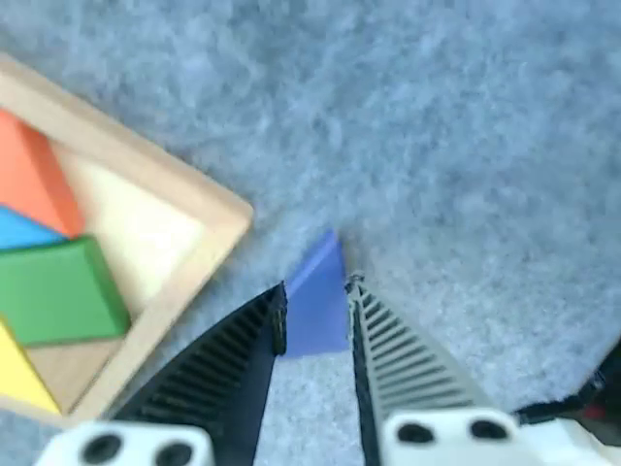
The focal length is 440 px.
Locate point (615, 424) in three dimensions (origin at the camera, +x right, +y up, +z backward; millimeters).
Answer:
(127, -80, -182)

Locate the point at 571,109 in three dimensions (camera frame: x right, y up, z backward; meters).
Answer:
(0.068, 0.032, -0.116)

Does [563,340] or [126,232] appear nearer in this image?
[126,232]

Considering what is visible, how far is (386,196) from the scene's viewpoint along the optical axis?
0.128 metres

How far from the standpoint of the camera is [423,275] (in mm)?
143

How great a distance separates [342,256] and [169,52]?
0.074 m

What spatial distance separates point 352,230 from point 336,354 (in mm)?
53

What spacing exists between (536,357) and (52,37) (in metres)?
0.183

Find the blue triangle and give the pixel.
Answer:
[317, 321]

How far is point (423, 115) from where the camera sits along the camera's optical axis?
4.56 inches

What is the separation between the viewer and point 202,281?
13.3 cm

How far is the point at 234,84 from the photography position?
0.362 ft

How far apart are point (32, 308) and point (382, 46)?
12.5 centimetres

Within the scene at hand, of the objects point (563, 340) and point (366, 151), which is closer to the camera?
point (366, 151)

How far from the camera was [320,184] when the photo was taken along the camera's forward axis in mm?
126

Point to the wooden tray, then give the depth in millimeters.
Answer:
(147, 165), 114 millimeters

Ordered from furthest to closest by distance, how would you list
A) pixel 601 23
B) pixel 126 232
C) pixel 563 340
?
1. pixel 563 340
2. pixel 126 232
3. pixel 601 23

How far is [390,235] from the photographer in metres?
0.135

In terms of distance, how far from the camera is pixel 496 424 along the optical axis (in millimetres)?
75
